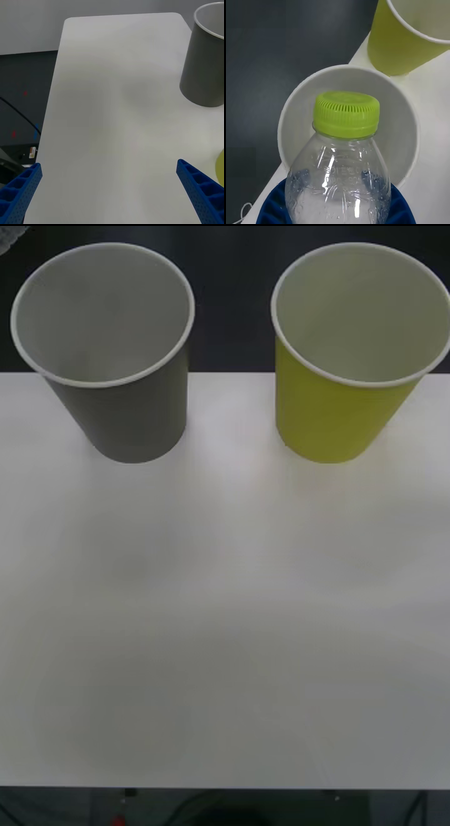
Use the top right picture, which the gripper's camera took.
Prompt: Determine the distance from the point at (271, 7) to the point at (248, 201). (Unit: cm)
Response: 140 centimeters

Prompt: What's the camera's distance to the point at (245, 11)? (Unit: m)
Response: 1.39 meters

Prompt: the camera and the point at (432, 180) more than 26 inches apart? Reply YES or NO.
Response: NO

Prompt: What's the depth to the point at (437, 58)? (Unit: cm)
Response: 55 centimeters

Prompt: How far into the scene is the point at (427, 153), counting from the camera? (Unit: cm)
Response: 50 centimeters

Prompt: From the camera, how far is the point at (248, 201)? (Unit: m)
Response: 1.20 meters

